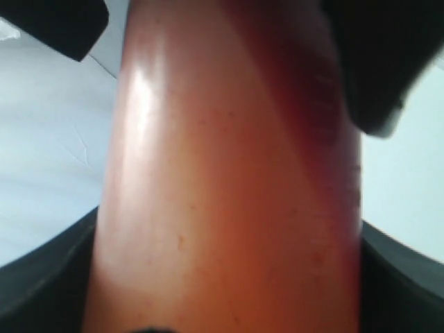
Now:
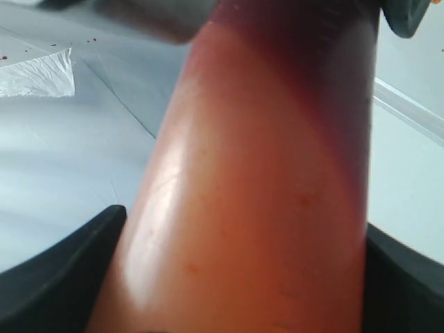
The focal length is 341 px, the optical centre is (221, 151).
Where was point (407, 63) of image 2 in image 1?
out of view
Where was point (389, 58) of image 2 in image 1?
out of view
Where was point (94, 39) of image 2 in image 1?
out of view
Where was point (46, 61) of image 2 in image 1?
out of view
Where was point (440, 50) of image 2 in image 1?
out of view
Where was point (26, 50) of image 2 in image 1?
out of view
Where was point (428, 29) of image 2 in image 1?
out of view
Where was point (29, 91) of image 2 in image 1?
out of view
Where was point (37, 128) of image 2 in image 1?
out of view
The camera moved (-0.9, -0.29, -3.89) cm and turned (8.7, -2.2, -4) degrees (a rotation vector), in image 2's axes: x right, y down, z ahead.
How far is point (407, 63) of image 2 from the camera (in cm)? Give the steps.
Match in image 1: out of view, so can't triangulate
Depth by eye ~ 30.1 cm
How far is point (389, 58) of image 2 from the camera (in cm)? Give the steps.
Match in image 1: out of view, so can't triangulate
Depth by eye ~ 31.6 cm
